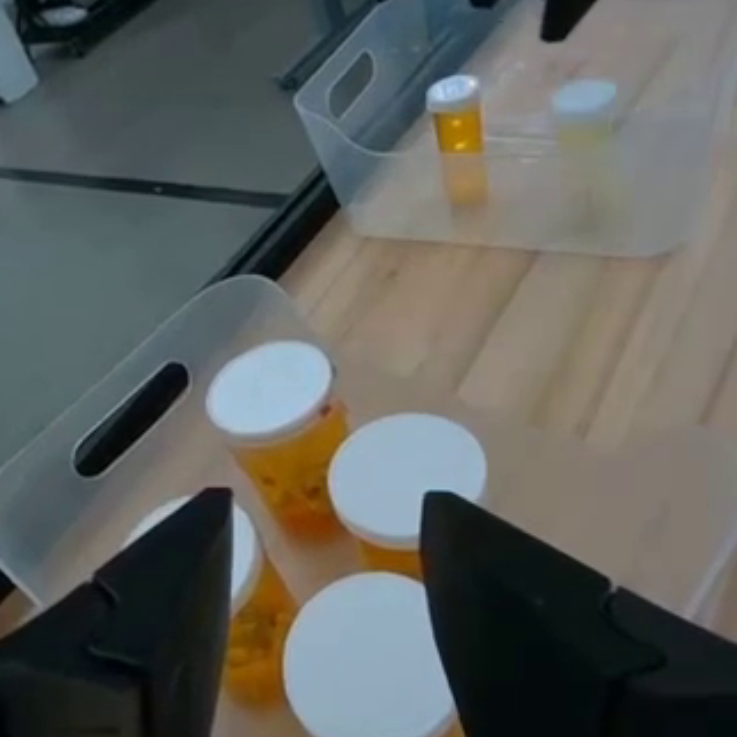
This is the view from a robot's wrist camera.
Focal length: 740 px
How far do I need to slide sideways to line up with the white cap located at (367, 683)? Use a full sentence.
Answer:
I need to move sideways to line up with the white cap located at (367, 683), and the move is 1.3 centimeters right.
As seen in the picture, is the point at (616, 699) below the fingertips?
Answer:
Yes.
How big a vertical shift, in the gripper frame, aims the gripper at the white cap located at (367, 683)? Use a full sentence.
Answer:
The TCP, moving up or down in the tool frame to center on the white cap located at (367, 683), needs to go 7.1 centimeters down.
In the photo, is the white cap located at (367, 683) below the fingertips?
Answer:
Yes.
